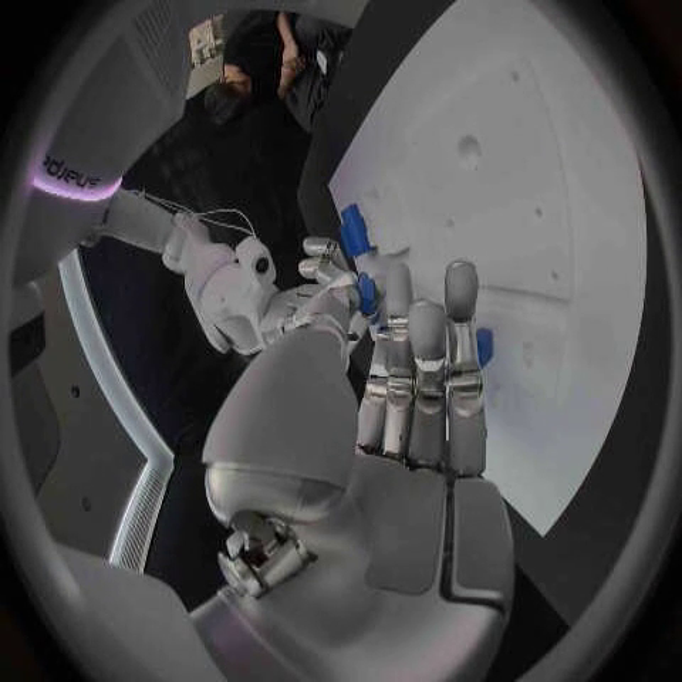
<question>Depth to pixel [195, 391], please. (in millimeters) A rough figure will do.</question>
<answer>1370 mm</answer>
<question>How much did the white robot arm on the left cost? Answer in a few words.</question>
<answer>Can't tell from the photo.</answer>
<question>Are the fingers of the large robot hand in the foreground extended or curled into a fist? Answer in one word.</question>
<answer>Extended</answer>
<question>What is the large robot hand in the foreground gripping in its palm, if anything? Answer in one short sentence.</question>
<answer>It doesn't appear to be gripping anything in its palm.</answer>
<question>So which is further, the blue bar @ [357, 235] or pixel [503, 462]?</question>
<answer>The blue bar @ [357, 235]</answer>
<question>How far away does pixel [347, 144] sit from the point where this was shot? (in millimeters) A rough figure will do.</question>
<answer>221 mm</answer>
